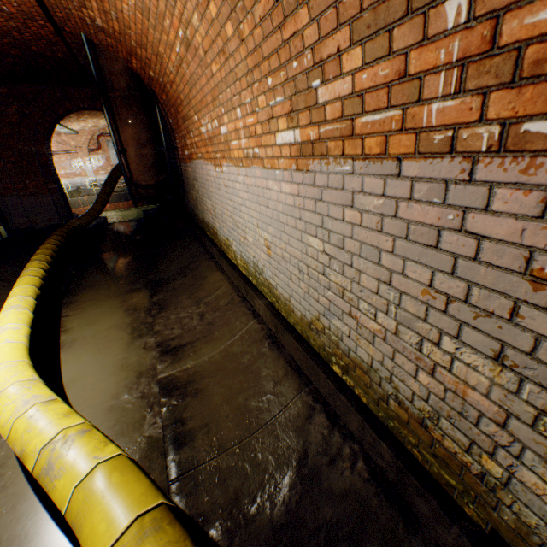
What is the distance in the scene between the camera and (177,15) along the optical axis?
283 cm

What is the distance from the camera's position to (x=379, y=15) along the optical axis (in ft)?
3.54

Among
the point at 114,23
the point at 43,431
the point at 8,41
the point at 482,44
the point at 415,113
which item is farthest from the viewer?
the point at 8,41

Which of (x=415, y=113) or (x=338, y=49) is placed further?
(x=338, y=49)

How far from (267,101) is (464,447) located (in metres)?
2.48

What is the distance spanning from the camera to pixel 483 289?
102 centimetres

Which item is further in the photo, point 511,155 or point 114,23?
point 114,23

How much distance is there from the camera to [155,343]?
381 centimetres

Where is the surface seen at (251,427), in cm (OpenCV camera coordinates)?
(-19, 137, 242)

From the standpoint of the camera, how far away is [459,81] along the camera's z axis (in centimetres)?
91

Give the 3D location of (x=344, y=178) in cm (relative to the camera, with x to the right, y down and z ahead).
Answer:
(40, -55, 157)

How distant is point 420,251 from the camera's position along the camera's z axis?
1.23 metres

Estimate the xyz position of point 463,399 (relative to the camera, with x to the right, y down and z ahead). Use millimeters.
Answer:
(851, 564, 1224)

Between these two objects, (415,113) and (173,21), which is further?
(173,21)

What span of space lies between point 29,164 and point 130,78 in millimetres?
5987

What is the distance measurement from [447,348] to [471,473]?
0.62 m

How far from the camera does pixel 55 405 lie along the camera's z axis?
222 centimetres

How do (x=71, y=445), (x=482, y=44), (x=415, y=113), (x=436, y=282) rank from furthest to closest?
1. (x=71, y=445)
2. (x=436, y=282)
3. (x=415, y=113)
4. (x=482, y=44)

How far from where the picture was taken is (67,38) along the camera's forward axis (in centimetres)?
561

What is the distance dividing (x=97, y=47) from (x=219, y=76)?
16.2 feet

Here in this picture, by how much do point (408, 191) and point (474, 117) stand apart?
346mm

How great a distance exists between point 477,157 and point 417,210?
0.30 metres

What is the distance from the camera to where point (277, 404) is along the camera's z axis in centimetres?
248
